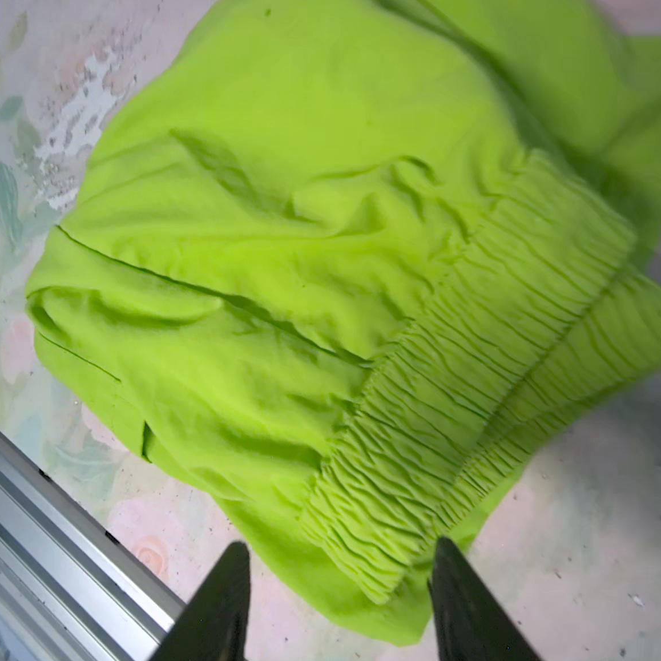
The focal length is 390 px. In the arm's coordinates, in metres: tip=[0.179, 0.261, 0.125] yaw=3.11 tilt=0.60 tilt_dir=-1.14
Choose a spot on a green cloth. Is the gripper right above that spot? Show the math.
Green cloth: at (342, 293)
Going straight down, the gripper lands at: (372, 487)
Error right in the picture ~ -0.012 m
Error up in the picture ~ 0.071 m
Picture right, in the arm's axes = (cos(yaw), sin(yaw)) = (cos(3.11), sin(3.11)) = (-1.000, 0.032)
Picture up, in the arm's axes = (-sin(yaw), cos(yaw)) = (-0.032, -1.000)
Move = error right * picture right + error up * picture up = -0.012 * (-1.000, 0.032) + 0.071 * (-0.032, -1.000) = (0.010, -0.071) m
New position = tip + move = (0.179, 0.261) + (0.010, -0.071) = (0.189, 0.190) m
Distance to move = sqrt(0.010**2 + (-0.071)**2) = 0.072 m
Lined up (within 0.02 m)? 0.072 >= 0.02, so no
